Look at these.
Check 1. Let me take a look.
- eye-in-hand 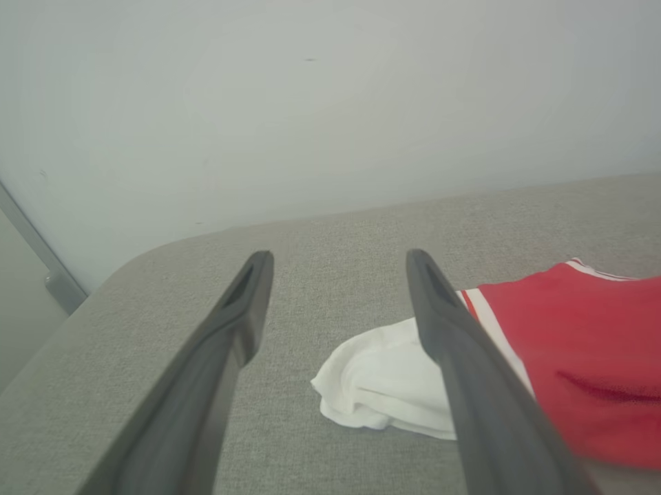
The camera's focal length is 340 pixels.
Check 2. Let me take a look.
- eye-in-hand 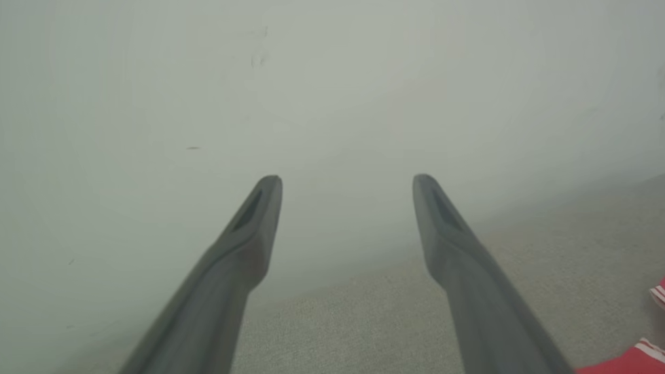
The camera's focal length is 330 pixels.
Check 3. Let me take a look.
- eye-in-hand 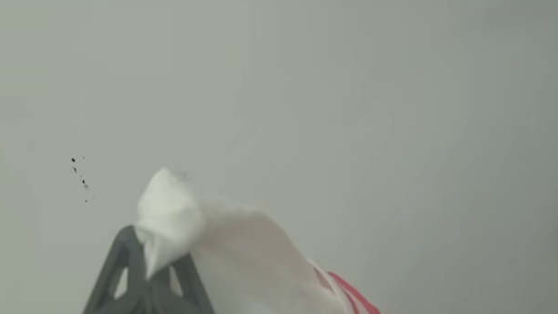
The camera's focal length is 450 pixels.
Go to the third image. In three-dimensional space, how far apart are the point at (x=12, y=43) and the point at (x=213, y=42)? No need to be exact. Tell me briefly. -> Approximately 20 centimeters.
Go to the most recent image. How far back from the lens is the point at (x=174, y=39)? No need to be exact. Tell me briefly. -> Close to 45 centimeters.
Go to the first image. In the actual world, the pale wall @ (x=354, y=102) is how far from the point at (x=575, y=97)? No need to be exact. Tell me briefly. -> Roughly 31 centimeters in a straight line.
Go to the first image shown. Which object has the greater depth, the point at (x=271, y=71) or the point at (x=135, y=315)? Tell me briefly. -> I think the point at (x=271, y=71).
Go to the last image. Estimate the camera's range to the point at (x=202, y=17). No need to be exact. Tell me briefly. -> Roughly 47 centimeters.
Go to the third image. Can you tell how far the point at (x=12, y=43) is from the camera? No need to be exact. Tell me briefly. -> The point at (x=12, y=43) sits about 38 centimeters away.
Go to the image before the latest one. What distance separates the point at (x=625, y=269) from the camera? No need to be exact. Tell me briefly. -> The depth is 33 centimeters.
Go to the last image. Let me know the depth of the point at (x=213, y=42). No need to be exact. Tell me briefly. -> Roughly 47 centimeters.
